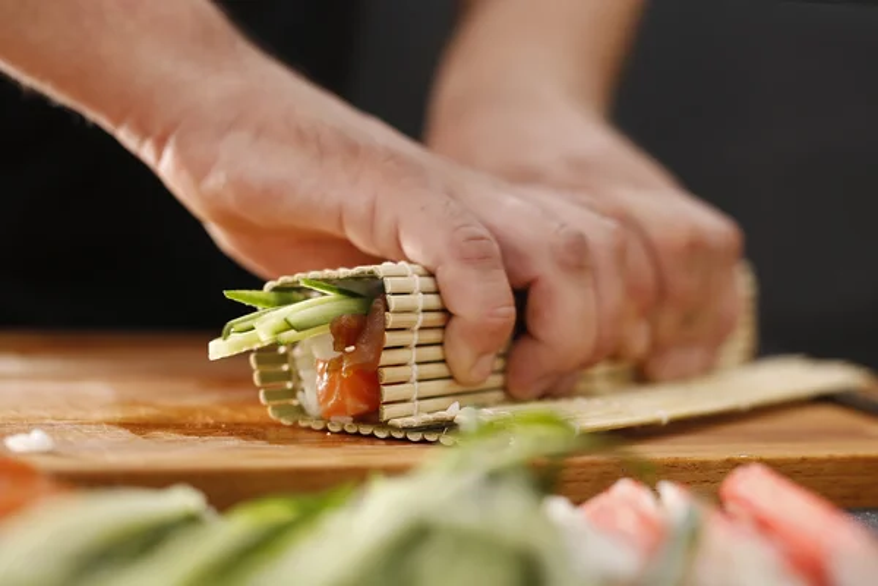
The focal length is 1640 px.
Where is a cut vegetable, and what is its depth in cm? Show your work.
Position in the image: (264, 298)
Edge pixels: (223, 293), (305, 298)
Size in pixels = √((305 - 223)² + (298 - 293)²) = 82 px
Actual size ≈ 2.3 cm
Distance from the camera = focal length × actual size / size in pixels = 1640 × 2.3 / 82 = 46.0 cm
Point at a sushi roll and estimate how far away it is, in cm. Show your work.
Position in the image: (385, 350)
Edge pixels: (209, 346), (749, 359)
Size in pixels = √((749 - 209)² + (359 - 346)²) = 540 px
Actual size ≈ 14.5 cm
Distance from the camera = focal length × actual size / size in pixels = 1640 × 14.5 / 540 = 44.0 cm
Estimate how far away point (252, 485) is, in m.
0.38
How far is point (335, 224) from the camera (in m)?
0.47
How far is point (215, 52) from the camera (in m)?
0.50
